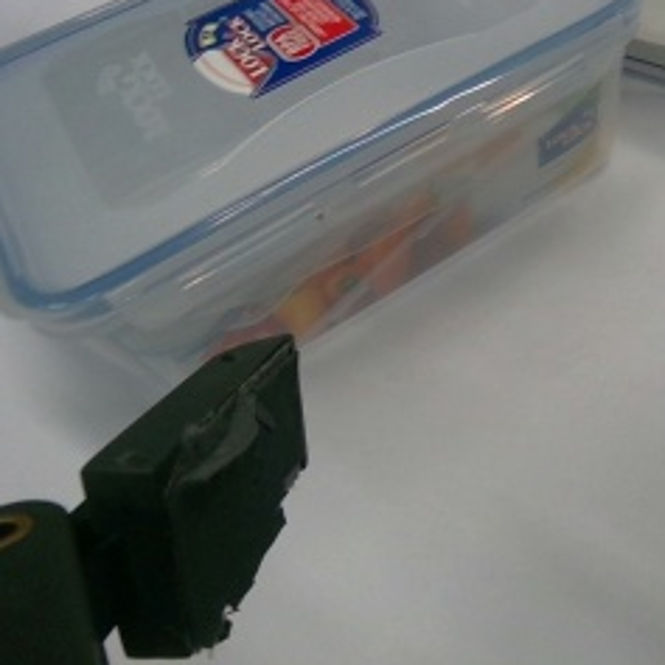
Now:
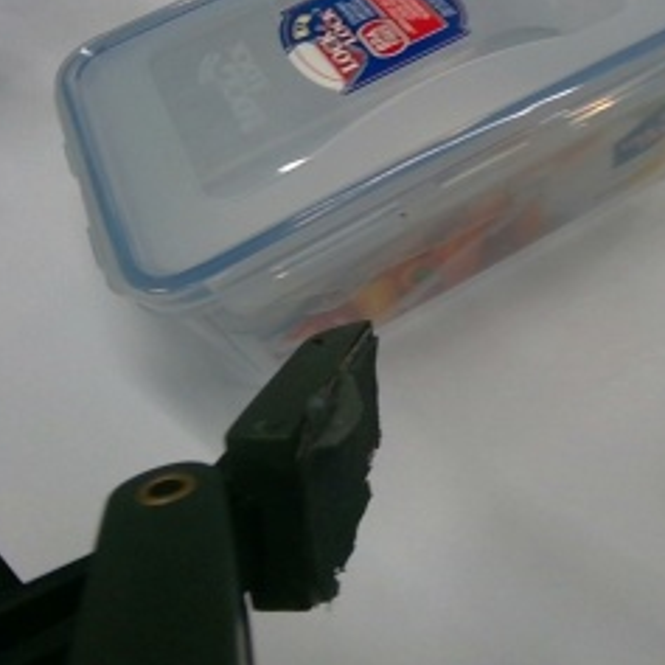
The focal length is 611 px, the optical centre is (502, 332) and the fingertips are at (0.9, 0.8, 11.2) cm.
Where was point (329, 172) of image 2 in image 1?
[238, 176]
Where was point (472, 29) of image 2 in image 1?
[384, 30]
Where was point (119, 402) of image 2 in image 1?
[21, 439]
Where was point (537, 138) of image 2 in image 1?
[456, 133]
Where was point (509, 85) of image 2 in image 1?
[423, 82]
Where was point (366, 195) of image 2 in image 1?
[277, 196]
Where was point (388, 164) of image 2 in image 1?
[301, 164]
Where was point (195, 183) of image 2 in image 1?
[92, 195]
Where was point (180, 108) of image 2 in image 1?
[78, 120]
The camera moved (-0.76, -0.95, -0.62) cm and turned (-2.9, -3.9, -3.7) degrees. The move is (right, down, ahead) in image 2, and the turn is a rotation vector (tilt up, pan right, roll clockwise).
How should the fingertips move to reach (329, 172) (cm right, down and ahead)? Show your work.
Same point in image 1: (238, 176)
Lens distortion: small
Without the rotation = (238, 176) rotated by (2.9, 3.9, 3.7) degrees = (294, 132)
Shift in y = 132 - 172 = -40 px
Pixels from centre = 132 - 332 = -200 px
Depth = (focal length × move down - pixels from centre × move ahead) / shift = (611 × (-0.95) - (-200) × (-0.62)) / (-40) = (-580.45 - 124) / (-40) = -704.45 / (-40) = 17.6 cm
Right of the camera = (x - centre x) × depth / focal length = (329 - 502) × 17.6 / 611 = -5.0 cm
Down from the camera = (y - centre y) × depth / focal length = (172 - 332) × 17.6 / 611 = -4.6 cm
From the fingertips = (right, down, depth) - fingertips = (-5.0, -4.6, 17.6) - (0.9, 0.8, 11.2) = (-5.9, -5.4, 6.4) cm
Is that point where the fingertips would close? no
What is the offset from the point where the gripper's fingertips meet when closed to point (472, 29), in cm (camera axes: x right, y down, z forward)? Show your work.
Same point in image 1: (384, 30)
Lens distortion: small
Without the rotation = (384, 30) rotated by (2.9, 3.9, 3.7) degrees = (445, -12)
Shift in y = -12 - 29 = -41 px
Pixels from centre = -12 - 332 = -344 px
Depth = (focal length × move down - pixels from centre × move ahead) / shift = (611 × (-0.95) - (-344) × (-0.62)) / (-41) = (-580.45 - 213.28) / (-41) = -793.73 / (-41) = 19.4 cm
Right of the camera = (x - centre x) × depth / focal length = (472 - 502) × 19.4 / 611 = -1.0 cm
Down from the camera = (y - centre y) × depth / focal length = (29 - 332) × 19.4 / 611 = -9.6 cm
From the fingertips = (right, down, depth) - fingertips = (-1.0, -9.6, 19.4) - (0.9, 0.8, 11.2) = (-1.9, -10.4, 8.2) cm
Is that point where the fingertips would close? no
